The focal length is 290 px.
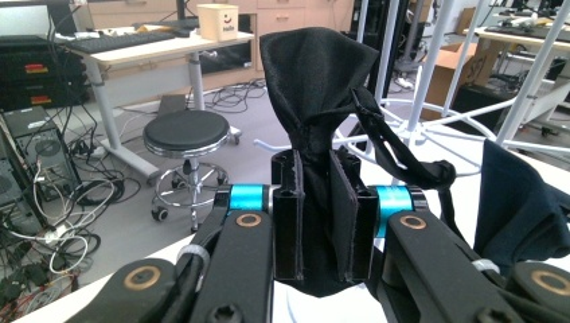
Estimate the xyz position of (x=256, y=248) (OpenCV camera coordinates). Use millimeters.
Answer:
(-6, 18, 61)

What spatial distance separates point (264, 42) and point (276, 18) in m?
2.885

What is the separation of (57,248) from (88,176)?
46.2 centimetres

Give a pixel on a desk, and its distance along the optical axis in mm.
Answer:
(135,51), 1131 mm

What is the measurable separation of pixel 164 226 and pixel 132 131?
98.4 centimetres

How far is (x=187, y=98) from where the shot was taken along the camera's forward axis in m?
2.340

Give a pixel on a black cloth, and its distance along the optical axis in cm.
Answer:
(316, 81), 9.4 cm

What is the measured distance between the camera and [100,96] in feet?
4.698

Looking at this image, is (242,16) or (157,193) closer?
(157,193)

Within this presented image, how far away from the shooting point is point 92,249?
1.117 metres

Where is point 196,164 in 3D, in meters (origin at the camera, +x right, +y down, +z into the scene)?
(-0.360, 0.014, 1.191)

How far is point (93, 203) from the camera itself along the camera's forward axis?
1.315 m

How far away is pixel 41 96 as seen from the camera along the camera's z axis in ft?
6.774

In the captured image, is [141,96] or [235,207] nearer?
[235,207]

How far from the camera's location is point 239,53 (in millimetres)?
2756

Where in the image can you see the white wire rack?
(425, 82)

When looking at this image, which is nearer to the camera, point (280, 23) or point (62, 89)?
point (62, 89)

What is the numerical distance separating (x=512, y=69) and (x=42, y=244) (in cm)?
455.6

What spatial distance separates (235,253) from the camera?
5.9 centimetres

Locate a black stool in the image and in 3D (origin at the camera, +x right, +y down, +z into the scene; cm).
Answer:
[187, 135], at (-35.0, -9.3, 104.5)

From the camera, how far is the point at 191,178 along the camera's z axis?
1223 mm
